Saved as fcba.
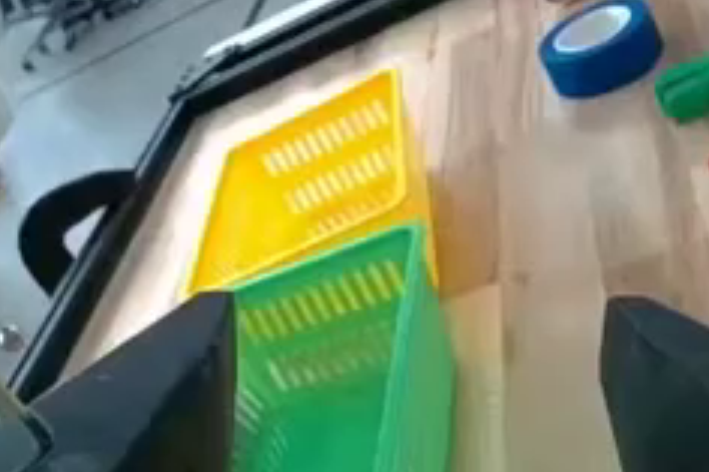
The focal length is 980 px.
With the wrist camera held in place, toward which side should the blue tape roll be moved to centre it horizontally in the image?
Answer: Left.
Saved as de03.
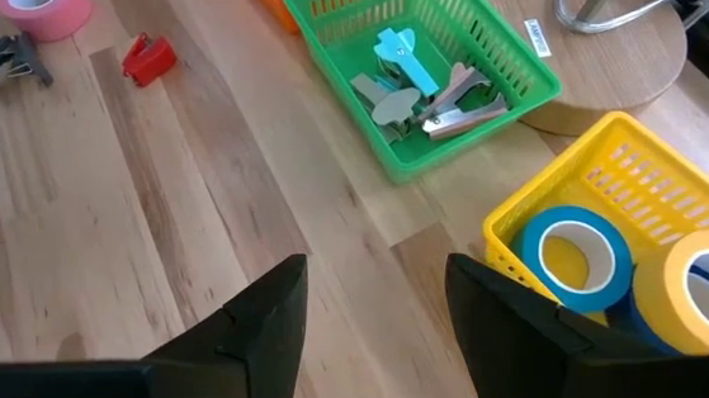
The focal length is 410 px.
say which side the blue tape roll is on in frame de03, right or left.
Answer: Right.
